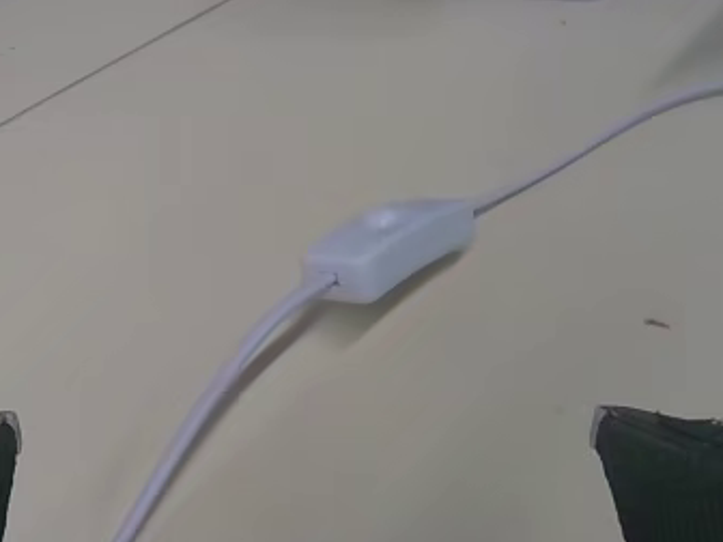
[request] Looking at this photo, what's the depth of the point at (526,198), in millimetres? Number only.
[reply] 287
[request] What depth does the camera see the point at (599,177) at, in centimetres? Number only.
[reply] 29.7
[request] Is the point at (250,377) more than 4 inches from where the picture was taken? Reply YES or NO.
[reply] YES
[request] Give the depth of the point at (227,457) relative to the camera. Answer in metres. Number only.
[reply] 0.212
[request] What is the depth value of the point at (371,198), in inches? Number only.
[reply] 11.2
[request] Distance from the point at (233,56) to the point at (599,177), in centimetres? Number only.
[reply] 14.7
